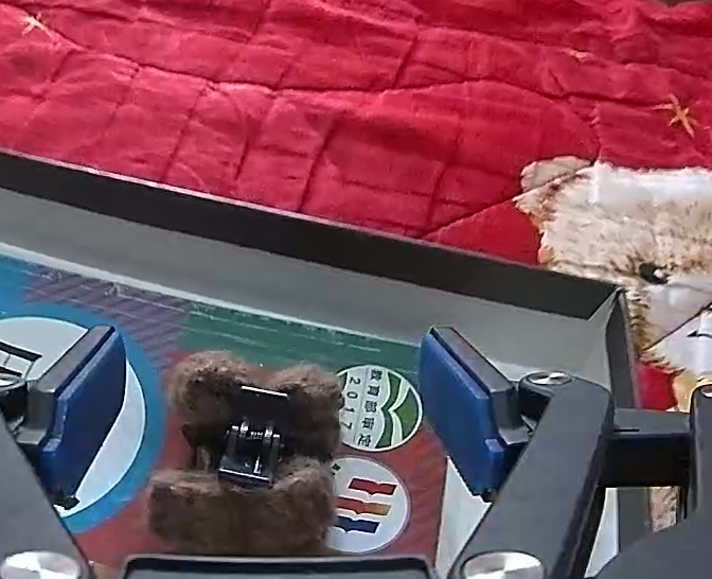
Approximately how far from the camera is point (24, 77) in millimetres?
338

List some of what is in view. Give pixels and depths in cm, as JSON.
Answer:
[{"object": "red teddy-bear quilt", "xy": [280, 34], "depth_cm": 39.1}]

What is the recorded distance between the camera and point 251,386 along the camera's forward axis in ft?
0.636

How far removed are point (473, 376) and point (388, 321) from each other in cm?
13.4

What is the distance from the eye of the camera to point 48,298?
23.9cm

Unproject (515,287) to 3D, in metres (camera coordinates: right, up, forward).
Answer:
(0.049, 0.000, 0.241)

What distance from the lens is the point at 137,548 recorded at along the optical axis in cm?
18.9

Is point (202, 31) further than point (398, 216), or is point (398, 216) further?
point (202, 31)

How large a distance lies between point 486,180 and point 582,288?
0.346 feet

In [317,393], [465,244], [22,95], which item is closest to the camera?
[317,393]

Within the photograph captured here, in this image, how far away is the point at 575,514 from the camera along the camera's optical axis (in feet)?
0.233

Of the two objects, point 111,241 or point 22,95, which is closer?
point 111,241

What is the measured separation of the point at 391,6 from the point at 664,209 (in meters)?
0.204

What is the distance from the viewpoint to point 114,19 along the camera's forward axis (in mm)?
389

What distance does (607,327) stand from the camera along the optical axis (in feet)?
0.769

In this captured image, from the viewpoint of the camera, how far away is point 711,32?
47.6 cm

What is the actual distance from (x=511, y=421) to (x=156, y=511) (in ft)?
0.343

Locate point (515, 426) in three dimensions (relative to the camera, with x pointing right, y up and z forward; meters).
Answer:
(0.020, -0.018, 0.099)
